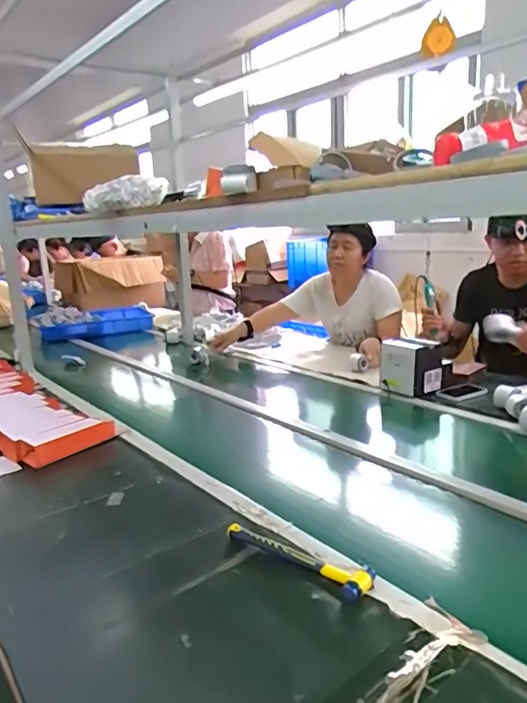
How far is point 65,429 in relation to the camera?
1.227m

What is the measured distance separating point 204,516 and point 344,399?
1416mm

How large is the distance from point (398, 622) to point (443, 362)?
98.1 cm

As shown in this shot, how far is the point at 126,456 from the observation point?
1172mm

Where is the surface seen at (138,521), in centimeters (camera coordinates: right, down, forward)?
(-21.8, 29.6, 91.3)

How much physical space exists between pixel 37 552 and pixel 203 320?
1.603 meters

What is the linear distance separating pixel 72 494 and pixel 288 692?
2.049 ft

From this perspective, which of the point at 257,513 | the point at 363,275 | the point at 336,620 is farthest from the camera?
the point at 363,275

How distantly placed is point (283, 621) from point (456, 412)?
34.93 inches

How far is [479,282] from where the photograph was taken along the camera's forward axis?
183.3 centimetres

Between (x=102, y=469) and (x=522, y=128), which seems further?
(x=102, y=469)

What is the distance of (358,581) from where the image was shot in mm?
704

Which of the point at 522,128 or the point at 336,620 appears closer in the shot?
the point at 522,128

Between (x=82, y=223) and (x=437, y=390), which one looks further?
(x=437, y=390)

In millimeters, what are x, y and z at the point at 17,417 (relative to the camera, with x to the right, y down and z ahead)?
(-642, 173, 1371)

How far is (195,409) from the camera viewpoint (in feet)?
7.066

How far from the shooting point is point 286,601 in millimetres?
699

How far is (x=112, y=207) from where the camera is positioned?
3.812 feet

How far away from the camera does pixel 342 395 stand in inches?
88.93

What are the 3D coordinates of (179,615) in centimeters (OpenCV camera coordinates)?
(-10.9, 34.2, 68.1)

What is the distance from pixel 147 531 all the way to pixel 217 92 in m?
1.927

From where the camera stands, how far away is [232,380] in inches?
87.12

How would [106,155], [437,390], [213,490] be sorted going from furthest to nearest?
[106,155]
[437,390]
[213,490]
